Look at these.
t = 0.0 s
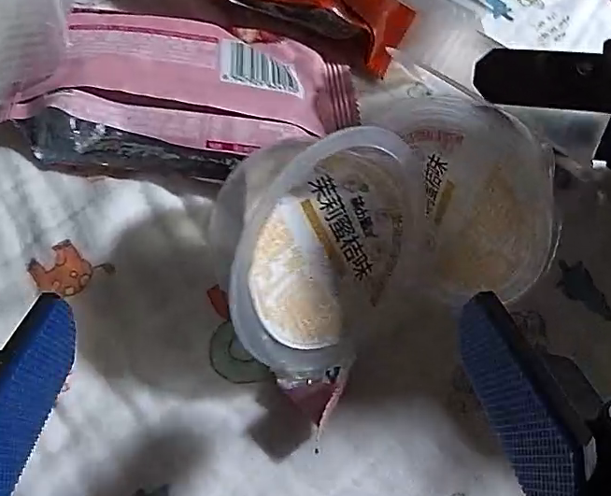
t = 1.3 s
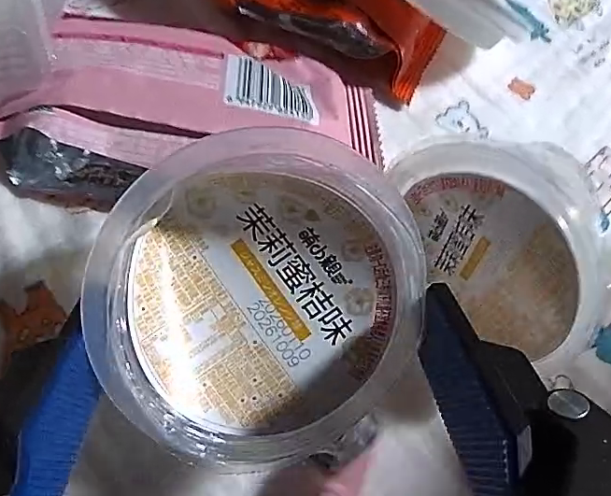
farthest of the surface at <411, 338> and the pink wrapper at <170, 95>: The pink wrapper at <170, 95>
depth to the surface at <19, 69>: 146 mm
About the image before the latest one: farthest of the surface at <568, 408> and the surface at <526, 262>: The surface at <526, 262>
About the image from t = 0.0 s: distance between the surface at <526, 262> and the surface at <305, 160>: 72 mm
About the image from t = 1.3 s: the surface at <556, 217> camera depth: 123 mm
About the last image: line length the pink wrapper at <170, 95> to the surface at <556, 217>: 112 mm
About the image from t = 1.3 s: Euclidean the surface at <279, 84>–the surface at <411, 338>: 100 mm
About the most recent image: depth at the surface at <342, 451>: 148 mm
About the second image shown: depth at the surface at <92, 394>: 105 mm
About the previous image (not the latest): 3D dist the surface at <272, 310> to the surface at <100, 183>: 80 mm
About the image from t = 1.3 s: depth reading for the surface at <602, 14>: 272 mm
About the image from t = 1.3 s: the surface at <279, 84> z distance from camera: 180 mm
